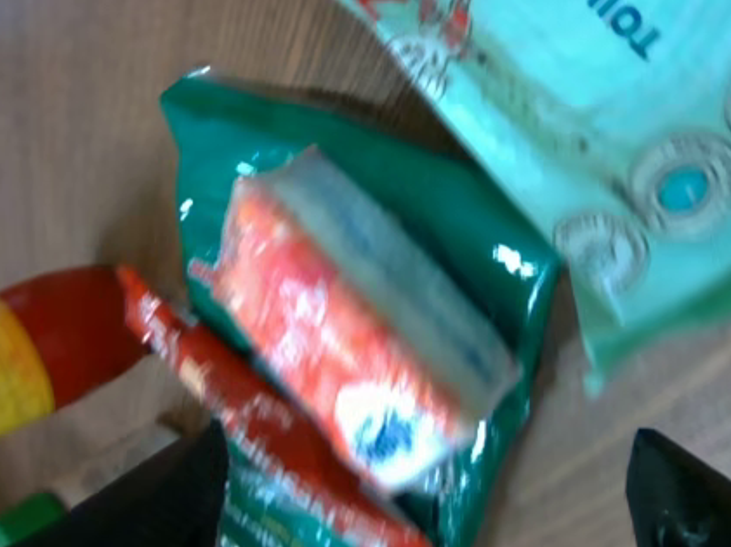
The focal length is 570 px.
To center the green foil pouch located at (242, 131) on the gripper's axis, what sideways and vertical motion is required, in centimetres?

5.2 centimetres to the left; 3.6 centimetres up

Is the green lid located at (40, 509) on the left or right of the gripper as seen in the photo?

Left

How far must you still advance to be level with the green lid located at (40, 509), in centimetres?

10.3 centimetres

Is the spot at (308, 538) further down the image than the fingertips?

Yes

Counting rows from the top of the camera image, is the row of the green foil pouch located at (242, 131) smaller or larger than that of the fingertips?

Smaller

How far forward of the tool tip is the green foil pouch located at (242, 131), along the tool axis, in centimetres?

8.3 centimetres

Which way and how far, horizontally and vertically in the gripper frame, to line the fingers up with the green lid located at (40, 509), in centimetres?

17.1 centimetres to the left; 13.6 centimetres down

